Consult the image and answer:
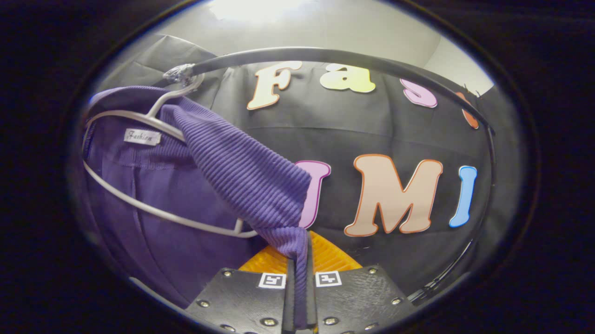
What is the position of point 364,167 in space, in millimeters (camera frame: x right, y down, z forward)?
(198, -12, 414)

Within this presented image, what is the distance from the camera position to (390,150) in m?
0.417

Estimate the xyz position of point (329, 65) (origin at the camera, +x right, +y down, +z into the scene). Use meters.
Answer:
(0.149, -0.584, 0.535)

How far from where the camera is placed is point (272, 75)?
595mm

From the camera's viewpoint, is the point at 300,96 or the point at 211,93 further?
the point at 211,93

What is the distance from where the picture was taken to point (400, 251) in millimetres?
366

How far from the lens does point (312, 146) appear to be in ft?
1.627

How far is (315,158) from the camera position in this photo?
486 mm

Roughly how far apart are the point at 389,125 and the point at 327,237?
49.3 cm

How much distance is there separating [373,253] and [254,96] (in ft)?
2.942

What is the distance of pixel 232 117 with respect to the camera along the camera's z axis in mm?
626

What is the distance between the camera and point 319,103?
20.30 inches

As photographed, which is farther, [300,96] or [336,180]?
[300,96]

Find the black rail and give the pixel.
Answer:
(334, 55)

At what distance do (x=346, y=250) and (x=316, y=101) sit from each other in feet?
2.073

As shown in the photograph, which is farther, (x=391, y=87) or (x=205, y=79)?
(x=205, y=79)

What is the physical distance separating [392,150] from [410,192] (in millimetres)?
171

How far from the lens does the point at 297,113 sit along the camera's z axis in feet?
1.745
